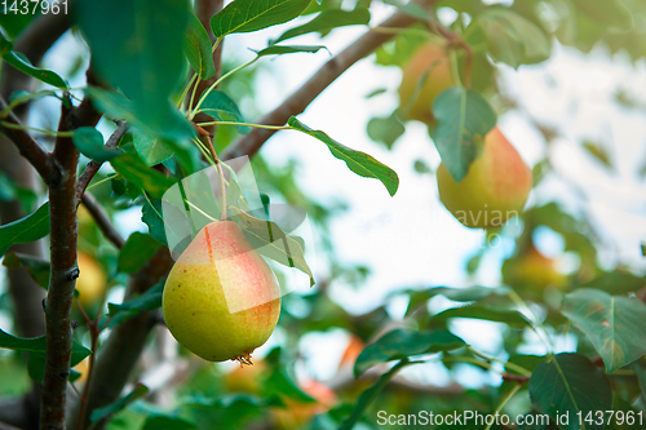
**Question:** How far back from the lens is the twig at (97, 165)? Answer in a sentence.
**Answer:** Seen from the camera, the twig at (97, 165) lies at a depth of 0.301 metres.

**Question:** Judge whether the ripe pear at (221, 296) lies more than 0.55 metres away from the camera.
**Answer:** no

**Question:** Estimate how far from the lens the surface at (636, 341) is. Answer in a sentence.
**Answer:** The estimated depth of the surface at (636, 341) from the camera is 0.387 metres.

**Question:** What distance is the tree branch at (314, 87) from the camera at? Answer in a sentence.
**Answer:** Measured from the camera, the tree branch at (314, 87) is 0.496 metres away.

**Question:** Camera distance of the pear stem at (218, 171)? Answer in a sentence.
**Answer:** Measured from the camera, the pear stem at (218, 171) is 0.322 metres away.

